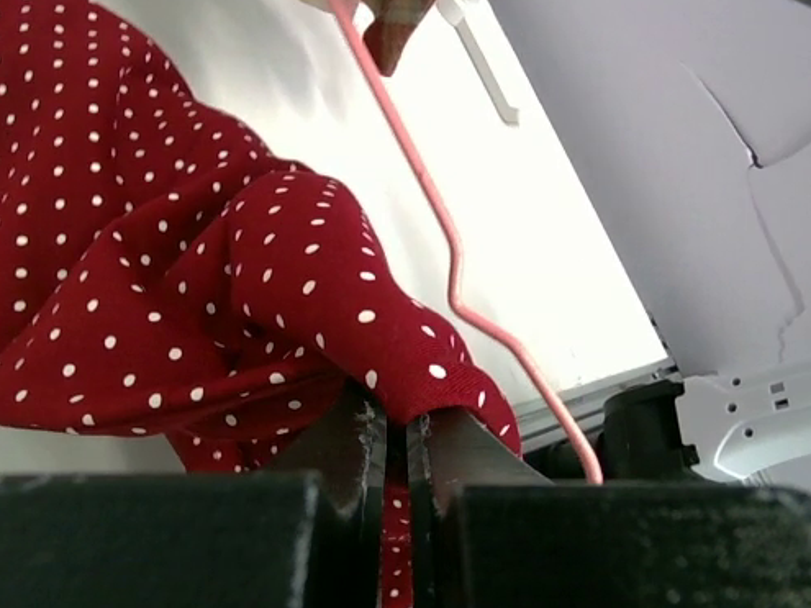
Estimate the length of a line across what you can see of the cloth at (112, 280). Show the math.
Physical size ≈ 12.8 cm
Edges: (2, 424), (237, 120)
Size in the image = √((237 - 2)² + (424 - 120)²) = 384 px
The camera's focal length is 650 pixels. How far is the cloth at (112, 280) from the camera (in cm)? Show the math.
Distance from the camera = focal length × physical size / size in the image = 650 × 12.8 / 384 = 21.7 cm
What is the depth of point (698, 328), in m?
0.77
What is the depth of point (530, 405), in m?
0.58
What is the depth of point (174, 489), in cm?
3.6
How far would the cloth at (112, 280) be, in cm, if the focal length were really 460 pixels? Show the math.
Distance from the camera = focal length × physical size / size in the image = 460 × 12.8 / 384 = 15.3 cm
